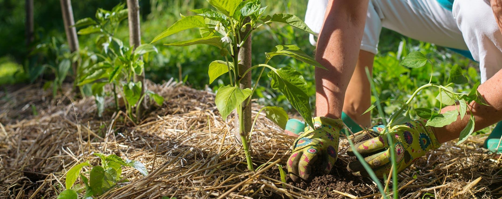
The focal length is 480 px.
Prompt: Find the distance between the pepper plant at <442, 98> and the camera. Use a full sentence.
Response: Seen from the camera, the pepper plant at <442, 98> lies at a depth of 97.8 cm.

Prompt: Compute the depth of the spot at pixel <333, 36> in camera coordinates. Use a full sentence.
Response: Seen from the camera, the spot at pixel <333, 36> lies at a depth of 109.0 cm.

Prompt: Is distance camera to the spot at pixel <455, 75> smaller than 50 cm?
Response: No.

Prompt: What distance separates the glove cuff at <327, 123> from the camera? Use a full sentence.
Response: The glove cuff at <327, 123> has a depth from the camera of 101.3 cm.

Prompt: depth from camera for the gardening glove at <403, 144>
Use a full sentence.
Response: The estimated depth of the gardening glove at <403, 144> from the camera is 96.7 cm.

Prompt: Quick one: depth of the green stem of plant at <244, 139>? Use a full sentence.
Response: Relative to the camera, the green stem of plant at <244, 139> sits at a depth of 94.0 cm.

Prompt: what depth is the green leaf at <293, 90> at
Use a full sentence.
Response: The range from the camera to the green leaf at <293, 90> is 89.0 cm.

